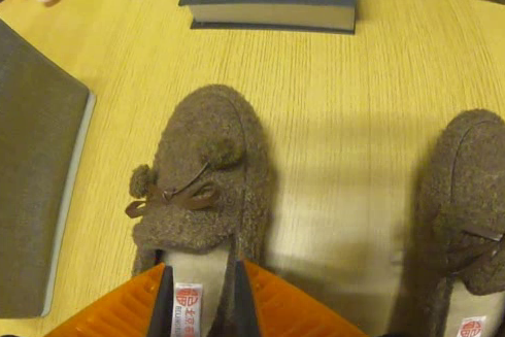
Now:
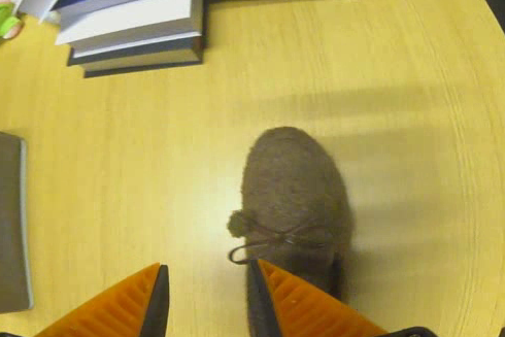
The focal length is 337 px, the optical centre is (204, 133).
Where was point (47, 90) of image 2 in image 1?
[136, 37]
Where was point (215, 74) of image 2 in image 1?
[371, 48]
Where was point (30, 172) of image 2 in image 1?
[91, 134]
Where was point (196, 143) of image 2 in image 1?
[347, 125]
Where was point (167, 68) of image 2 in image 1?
[309, 32]
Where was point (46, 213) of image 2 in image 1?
[103, 191]
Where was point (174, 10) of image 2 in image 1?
out of view
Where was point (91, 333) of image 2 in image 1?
on the gripper
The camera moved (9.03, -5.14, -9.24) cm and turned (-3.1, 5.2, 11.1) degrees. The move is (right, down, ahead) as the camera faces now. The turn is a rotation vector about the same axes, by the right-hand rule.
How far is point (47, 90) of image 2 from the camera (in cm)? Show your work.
Same point in image 1: (136, 37)
Lens distortion: too large to triangulate
Estimated depth ≈ 44.0 cm
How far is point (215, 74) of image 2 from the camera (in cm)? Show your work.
Same point in image 1: (371, 48)
Lens distortion: too large to triangulate
Estimated depth ≈ 36.0 cm
